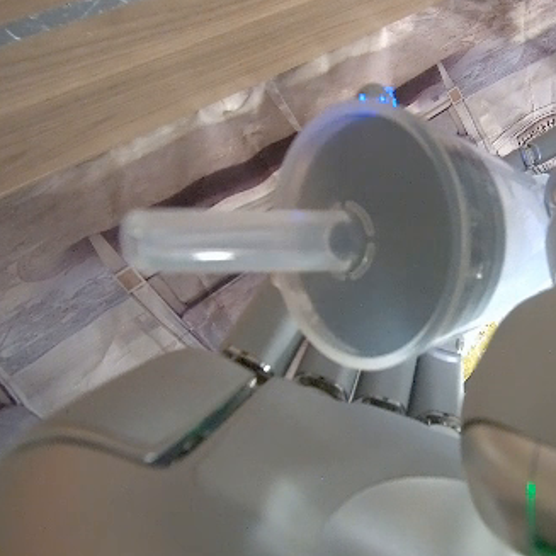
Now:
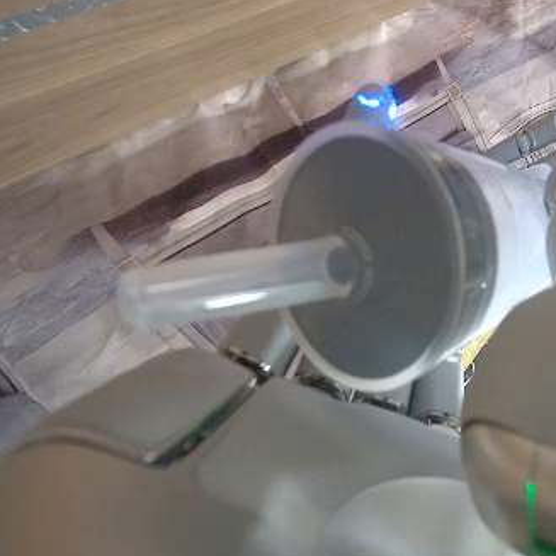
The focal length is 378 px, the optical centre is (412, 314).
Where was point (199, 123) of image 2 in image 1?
[199, 130]
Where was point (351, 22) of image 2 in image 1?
[351, 28]
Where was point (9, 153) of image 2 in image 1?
[6, 163]
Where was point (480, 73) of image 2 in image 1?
[482, 77]
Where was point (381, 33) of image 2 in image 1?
[382, 38]
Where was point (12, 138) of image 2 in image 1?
[9, 148]
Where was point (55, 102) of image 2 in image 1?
[52, 111]
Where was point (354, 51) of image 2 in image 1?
[355, 57]
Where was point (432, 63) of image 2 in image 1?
[433, 68]
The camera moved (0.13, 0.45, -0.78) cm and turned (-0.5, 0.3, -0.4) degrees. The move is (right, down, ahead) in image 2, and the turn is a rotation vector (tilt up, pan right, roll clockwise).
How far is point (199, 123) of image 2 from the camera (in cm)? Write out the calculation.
In image 1: (199, 130)
Lens distortion: small, but non-square pixels can throw off triangulation
Depth ≈ 51.7 cm
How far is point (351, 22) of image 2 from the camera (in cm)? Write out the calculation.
In image 1: (351, 28)
Lens distortion: small, but non-square pixels can throw off triangulation
Depth ≈ 55.0 cm
